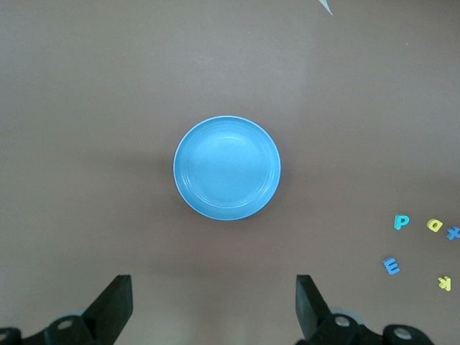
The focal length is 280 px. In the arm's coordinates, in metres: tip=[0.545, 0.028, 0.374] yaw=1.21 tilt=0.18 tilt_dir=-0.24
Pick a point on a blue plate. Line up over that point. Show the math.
Blue plate: pixel (227, 163)
Where the gripper would land: (222, 156)
Error right in the image ≈ 0.009 m
Error up in the image ≈ -0.014 m
Image right, in the arm's axes = (cos(yaw), sin(yaw)) = (cos(1.21), sin(1.21)) = (0.353, 0.936)
Image up, in the arm's axes = (-sin(yaw), cos(yaw)) = (-0.936, 0.353)
Move = error right * image right + error up * image up = 0.009 * (0.353, 0.936) + (-0.014) * (-0.936, 0.353) = (0.016, 0.003) m
New position = tip + move = (0.545, 0.028) + (0.016, 0.003) = (0.561, 0.031) m
Length of the move = sqrt(0.016^2 + 0.003^2) = 0.016 m
Lined up already (within 0.02 m)? 0.016 < 0.02, so yes
